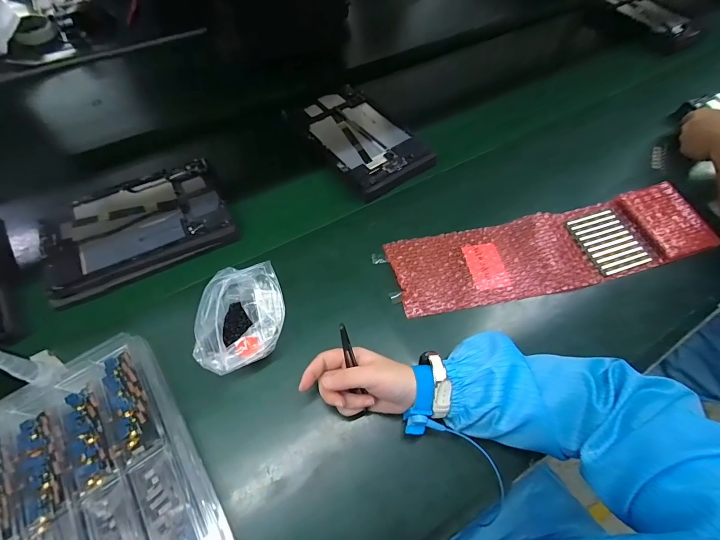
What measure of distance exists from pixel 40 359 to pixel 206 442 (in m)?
0.222

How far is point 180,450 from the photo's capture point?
13.13 inches

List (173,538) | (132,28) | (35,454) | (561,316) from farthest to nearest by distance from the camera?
(132,28), (561,316), (35,454), (173,538)

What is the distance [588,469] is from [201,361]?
0.386 meters

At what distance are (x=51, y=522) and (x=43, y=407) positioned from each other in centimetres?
11.1

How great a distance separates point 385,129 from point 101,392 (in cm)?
54.7

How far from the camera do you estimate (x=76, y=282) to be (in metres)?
0.442

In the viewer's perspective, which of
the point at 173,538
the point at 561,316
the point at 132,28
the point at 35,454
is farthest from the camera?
the point at 132,28

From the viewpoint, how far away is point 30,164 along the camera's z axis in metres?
0.782

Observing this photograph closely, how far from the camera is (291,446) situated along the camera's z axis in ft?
1.211

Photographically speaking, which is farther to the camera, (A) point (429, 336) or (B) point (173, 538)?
(A) point (429, 336)

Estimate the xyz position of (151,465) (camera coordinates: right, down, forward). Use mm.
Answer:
(-197, 185, 327)

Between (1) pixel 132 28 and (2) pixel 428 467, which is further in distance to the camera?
(1) pixel 132 28

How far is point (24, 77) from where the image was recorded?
27.93 inches

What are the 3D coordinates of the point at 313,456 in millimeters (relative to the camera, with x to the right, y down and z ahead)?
(-49, 196, 364)

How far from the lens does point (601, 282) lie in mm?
481

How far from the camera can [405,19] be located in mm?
1231

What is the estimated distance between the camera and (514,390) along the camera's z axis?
33.5 centimetres

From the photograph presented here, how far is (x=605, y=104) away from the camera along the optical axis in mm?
706

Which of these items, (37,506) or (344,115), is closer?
(37,506)

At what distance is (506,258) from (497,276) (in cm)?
3.5

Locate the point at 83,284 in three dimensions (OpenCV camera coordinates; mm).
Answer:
(-357, 18, 444)

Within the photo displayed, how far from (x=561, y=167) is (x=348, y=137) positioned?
0.479 metres
